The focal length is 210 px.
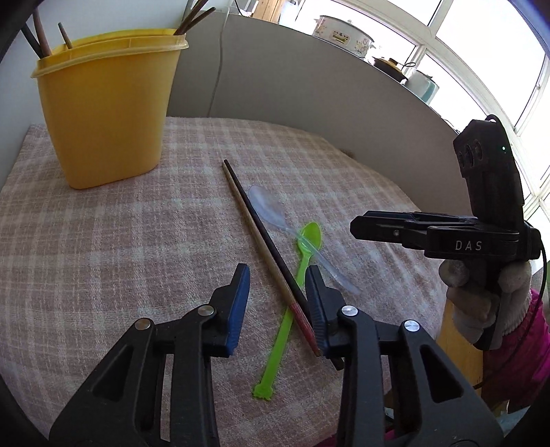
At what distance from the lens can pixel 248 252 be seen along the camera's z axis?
0.18 m

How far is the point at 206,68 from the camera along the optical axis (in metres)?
0.39

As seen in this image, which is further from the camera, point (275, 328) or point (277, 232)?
point (277, 232)

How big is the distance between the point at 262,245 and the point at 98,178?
178 mm

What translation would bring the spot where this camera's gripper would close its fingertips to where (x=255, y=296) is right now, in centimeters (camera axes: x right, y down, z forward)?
(-1.6, 2.8, 2.8)

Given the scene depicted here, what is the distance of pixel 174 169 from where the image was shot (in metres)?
0.21

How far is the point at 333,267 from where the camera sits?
20.4cm

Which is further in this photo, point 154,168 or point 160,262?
point 154,168

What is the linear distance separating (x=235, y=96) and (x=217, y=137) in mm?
223

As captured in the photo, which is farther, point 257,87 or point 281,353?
point 257,87

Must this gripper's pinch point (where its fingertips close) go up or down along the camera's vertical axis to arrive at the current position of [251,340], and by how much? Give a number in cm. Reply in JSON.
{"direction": "down", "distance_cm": 5.5}

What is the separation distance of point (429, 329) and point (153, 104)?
386 millimetres

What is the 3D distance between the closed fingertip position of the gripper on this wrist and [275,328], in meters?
0.05

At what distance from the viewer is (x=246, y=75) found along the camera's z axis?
38.4 centimetres

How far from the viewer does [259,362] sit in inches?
4.95

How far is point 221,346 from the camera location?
0.06 m

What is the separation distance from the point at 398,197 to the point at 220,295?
371 mm

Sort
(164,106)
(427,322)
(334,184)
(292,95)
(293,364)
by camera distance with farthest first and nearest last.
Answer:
(292,95), (334,184), (427,322), (164,106), (293,364)

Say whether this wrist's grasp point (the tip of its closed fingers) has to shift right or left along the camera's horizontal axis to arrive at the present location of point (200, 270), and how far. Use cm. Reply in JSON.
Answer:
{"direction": "left", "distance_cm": 5.9}

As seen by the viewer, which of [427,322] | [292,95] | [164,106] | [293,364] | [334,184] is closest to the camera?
[293,364]

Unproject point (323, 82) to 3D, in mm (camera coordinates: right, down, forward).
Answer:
(96, -273, 359)

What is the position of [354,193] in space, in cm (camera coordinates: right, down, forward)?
(11.9, -3.7, 30.4)

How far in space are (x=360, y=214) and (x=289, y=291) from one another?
0.547 feet

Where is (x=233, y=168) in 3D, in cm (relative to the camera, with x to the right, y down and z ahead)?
(-5.1, -5.8, 24.5)

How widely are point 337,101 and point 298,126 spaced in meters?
0.10

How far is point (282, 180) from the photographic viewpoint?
262mm

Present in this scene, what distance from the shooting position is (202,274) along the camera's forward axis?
154 mm
